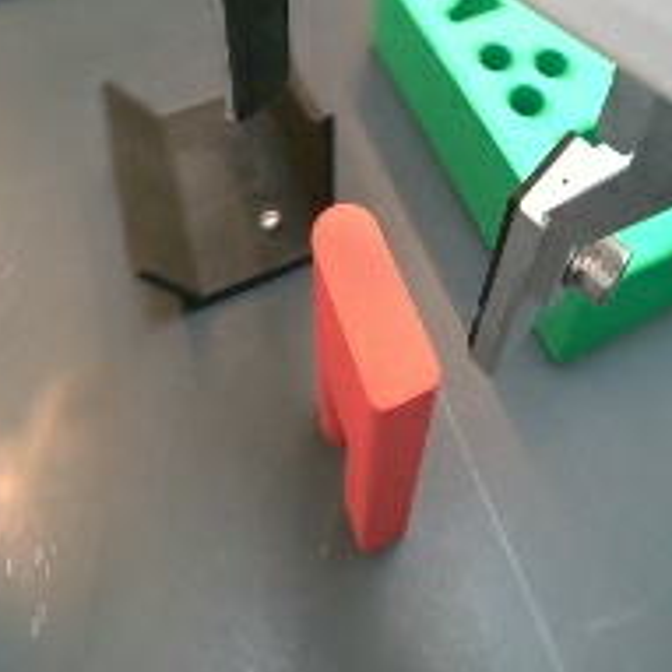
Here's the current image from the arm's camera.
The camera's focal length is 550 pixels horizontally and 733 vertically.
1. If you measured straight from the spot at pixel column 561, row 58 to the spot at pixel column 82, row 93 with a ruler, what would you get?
315 millimetres
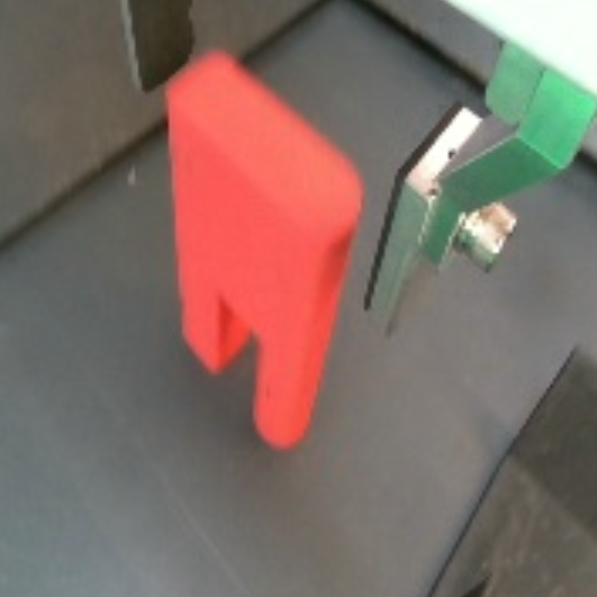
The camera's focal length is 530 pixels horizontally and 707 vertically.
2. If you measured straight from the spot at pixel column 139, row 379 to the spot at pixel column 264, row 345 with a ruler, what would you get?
72 millimetres
